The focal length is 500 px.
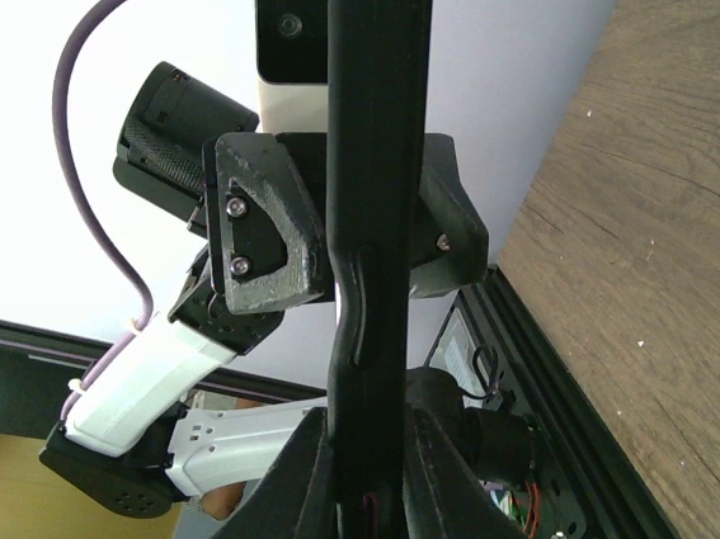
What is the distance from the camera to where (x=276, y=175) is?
148 mm

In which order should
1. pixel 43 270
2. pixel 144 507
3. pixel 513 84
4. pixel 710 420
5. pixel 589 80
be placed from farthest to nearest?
1. pixel 43 270
2. pixel 513 84
3. pixel 589 80
4. pixel 144 507
5. pixel 710 420

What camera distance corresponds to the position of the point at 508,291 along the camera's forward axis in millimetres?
590

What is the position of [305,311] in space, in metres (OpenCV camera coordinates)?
(-0.083, 0.063, 0.754)

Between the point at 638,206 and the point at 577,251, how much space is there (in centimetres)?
7.9

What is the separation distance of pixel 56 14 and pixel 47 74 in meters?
0.067

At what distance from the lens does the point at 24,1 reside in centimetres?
50.9

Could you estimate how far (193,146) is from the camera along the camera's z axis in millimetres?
249

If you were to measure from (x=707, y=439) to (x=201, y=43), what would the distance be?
1.907 feet

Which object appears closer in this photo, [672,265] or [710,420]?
[710,420]

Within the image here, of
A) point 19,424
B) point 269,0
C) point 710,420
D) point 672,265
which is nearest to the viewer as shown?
point 269,0

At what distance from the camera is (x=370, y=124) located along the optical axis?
6.5 cm

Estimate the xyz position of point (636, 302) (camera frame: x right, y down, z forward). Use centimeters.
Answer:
(21.6, 2.6, 38.3)

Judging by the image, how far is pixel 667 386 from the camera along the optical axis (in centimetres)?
33.7

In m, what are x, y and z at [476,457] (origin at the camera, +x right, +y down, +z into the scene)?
(0.101, 0.162, 0.430)

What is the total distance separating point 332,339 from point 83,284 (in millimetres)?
370

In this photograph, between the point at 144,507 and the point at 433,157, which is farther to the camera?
the point at 144,507

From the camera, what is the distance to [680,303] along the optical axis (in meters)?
0.343

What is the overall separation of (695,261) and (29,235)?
0.745 m

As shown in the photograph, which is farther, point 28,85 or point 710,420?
point 28,85

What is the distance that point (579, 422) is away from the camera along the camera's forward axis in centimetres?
41.8

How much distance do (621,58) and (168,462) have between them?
0.561 m

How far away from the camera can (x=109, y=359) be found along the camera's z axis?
0.389 metres
